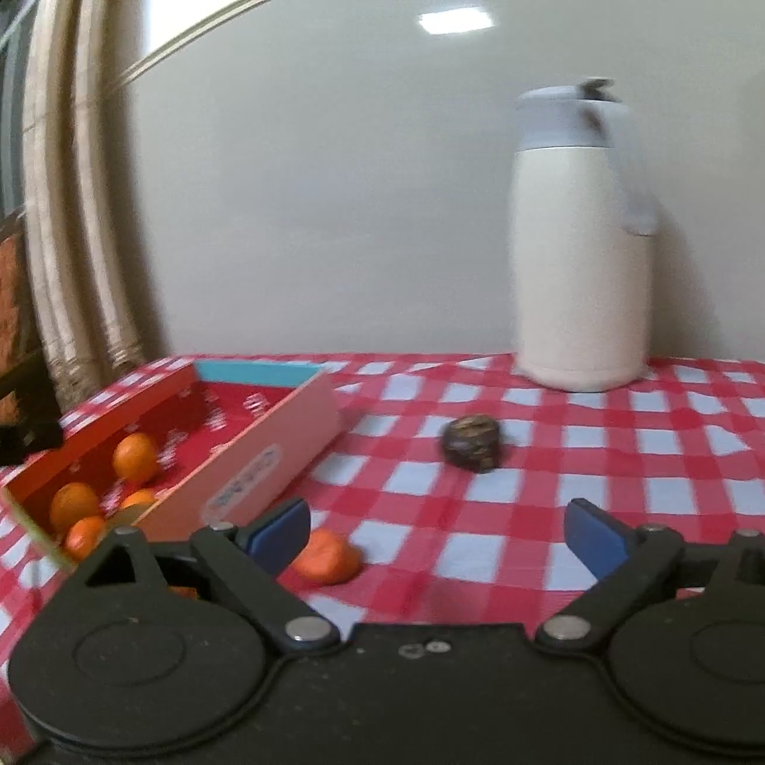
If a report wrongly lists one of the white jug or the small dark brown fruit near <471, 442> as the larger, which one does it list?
the small dark brown fruit
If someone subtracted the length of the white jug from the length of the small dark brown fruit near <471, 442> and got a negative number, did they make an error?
no
